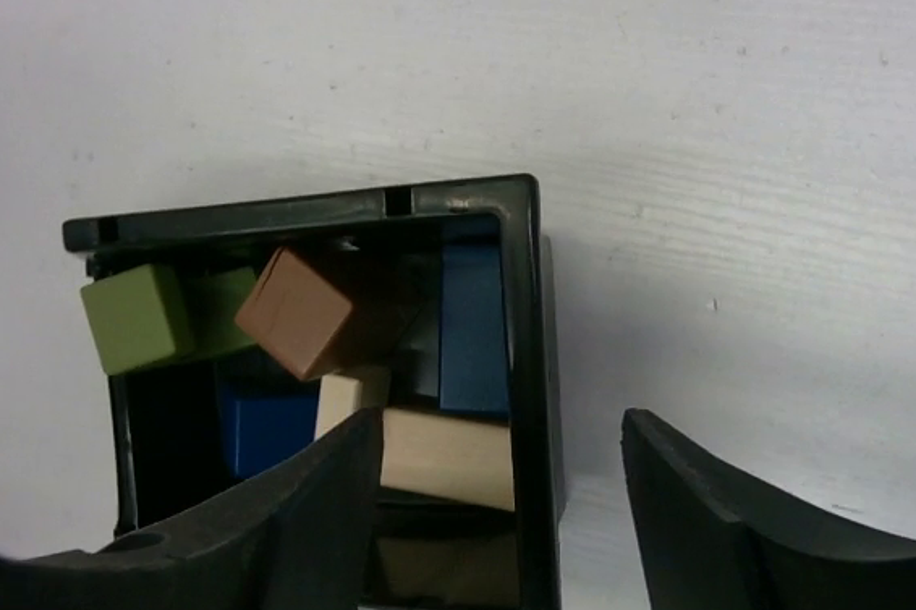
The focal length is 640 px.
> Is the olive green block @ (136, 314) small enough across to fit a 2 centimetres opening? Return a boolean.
False
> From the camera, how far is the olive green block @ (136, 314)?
20.3 centimetres.
